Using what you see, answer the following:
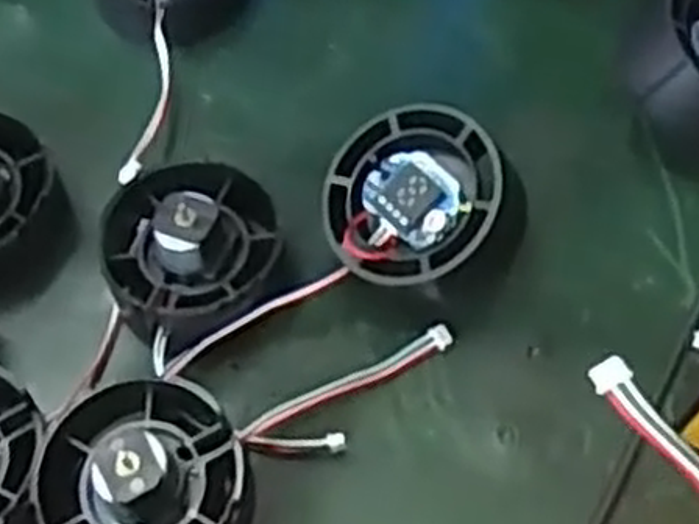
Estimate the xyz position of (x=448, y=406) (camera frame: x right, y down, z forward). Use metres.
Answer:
(0.027, 0.040, 0.325)

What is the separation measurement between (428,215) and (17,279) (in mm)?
124

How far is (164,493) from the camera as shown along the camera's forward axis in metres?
0.294

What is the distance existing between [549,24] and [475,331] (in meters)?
0.121

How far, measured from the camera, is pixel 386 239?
327 mm

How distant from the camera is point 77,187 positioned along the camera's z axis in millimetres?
349

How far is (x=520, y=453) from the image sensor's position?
0.322 metres

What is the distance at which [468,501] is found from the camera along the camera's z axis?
1.040 feet

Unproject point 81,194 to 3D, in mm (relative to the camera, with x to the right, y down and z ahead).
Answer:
(-82, -21, 349)

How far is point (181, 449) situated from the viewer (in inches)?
11.87

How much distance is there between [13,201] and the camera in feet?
1.135

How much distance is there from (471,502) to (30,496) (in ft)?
0.383

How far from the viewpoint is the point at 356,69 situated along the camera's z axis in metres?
0.387

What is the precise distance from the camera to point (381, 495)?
1.034ft

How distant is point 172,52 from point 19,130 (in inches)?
2.33

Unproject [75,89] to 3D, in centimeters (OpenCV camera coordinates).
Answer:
(-9.0, -5.7, 37.4)
